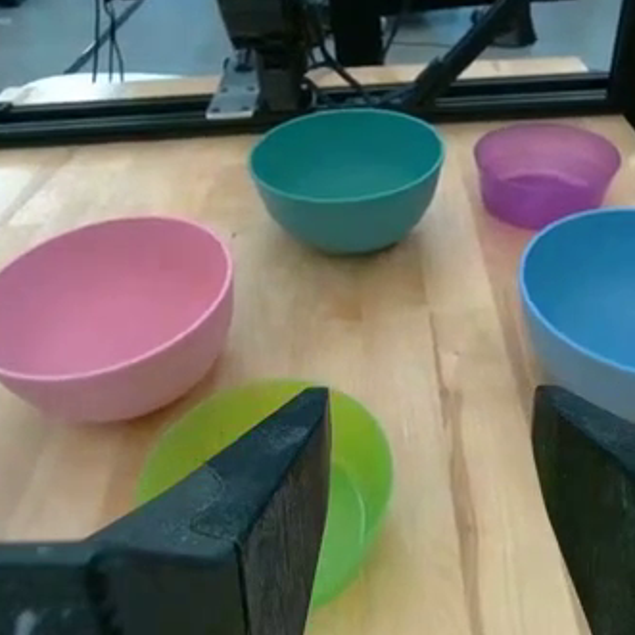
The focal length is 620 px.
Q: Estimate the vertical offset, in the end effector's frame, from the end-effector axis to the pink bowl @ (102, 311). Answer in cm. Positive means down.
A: 8.1
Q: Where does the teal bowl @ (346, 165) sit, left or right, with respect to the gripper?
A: left
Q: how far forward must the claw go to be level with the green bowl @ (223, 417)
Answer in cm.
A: 19.3
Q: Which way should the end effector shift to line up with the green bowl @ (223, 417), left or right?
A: left
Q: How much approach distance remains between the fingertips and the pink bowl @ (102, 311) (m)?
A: 0.287
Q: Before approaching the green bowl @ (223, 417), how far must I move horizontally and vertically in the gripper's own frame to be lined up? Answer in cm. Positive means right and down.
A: -9.3, 10.7
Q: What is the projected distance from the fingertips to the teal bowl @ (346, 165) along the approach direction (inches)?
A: 17.4
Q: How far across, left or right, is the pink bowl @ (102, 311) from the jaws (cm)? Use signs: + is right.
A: -19.3
